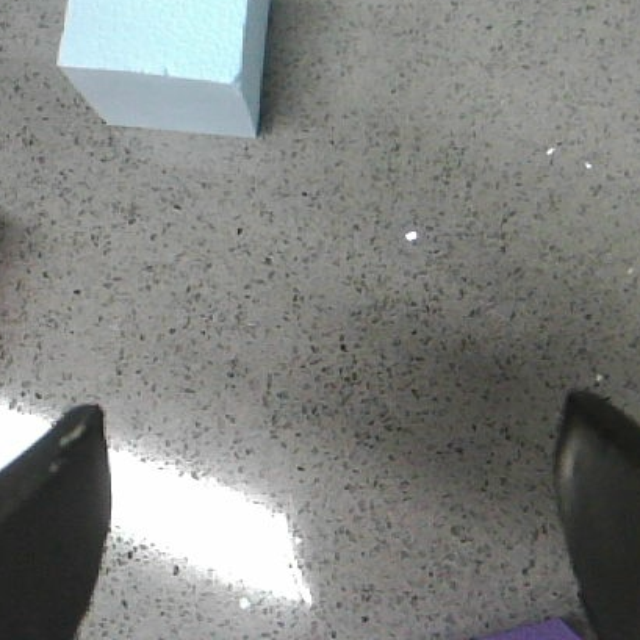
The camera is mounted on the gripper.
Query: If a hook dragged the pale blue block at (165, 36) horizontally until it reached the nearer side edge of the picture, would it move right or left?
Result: left
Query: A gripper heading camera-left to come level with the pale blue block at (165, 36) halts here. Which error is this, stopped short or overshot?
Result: stopped short
